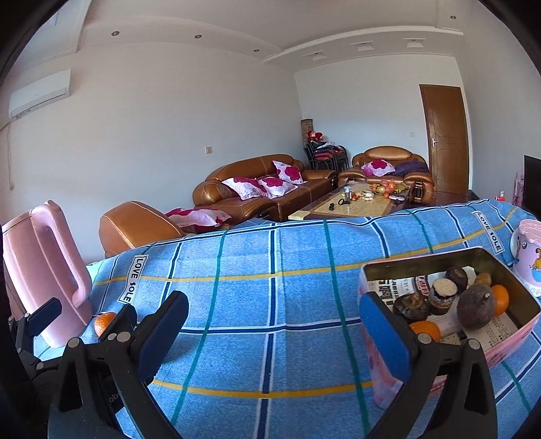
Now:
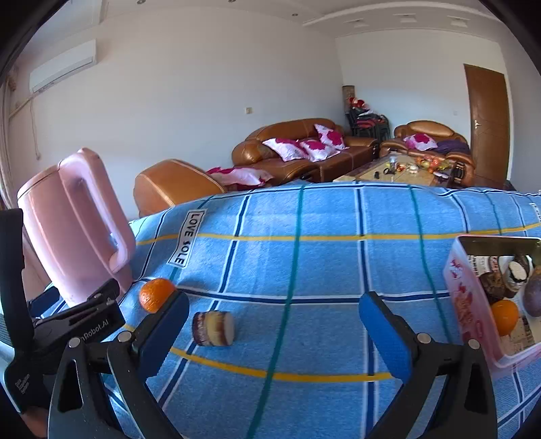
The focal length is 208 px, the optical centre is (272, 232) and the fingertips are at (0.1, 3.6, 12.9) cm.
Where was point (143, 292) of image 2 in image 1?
[97, 322]
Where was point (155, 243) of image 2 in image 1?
[109, 283]
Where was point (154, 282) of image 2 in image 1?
[105, 315]
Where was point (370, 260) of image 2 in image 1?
[279, 295]
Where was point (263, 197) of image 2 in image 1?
[192, 243]
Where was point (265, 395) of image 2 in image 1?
[180, 403]
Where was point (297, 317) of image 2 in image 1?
[210, 344]
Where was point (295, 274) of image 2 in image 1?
[213, 309]
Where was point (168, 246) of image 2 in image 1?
[119, 286]
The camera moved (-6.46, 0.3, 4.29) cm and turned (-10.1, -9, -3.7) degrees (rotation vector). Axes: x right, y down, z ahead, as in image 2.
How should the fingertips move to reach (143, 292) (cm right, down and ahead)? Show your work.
Match in image 1: (97, 322)
Lens distortion: too large to triangulate
Depth ≈ 19.3 cm
Right of the camera ≈ -14.4 cm
Down from the camera ≈ 6.7 cm
Offset = (right, down, depth) - fingertips = (-14.4, 6.7, 19.3) - (0.1, 3.6, 12.9) = (-14.5, 3.1, 6.4) cm
Would the fingertips close on that exact spot? no
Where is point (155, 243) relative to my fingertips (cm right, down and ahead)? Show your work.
Match in image 1: (109, 283)
Lens distortion: too large to triangulate
Depth ≈ 30.4 cm
Right of the camera ≈ -19.4 cm
Down from the camera ≈ 1.8 cm
Offset = (right, down, depth) - fingertips = (-19.4, 1.8, 30.4) - (0.1, 3.6, 12.9) = (-19.5, -1.8, 17.5) cm
Would the fingertips close on that exact spot? no
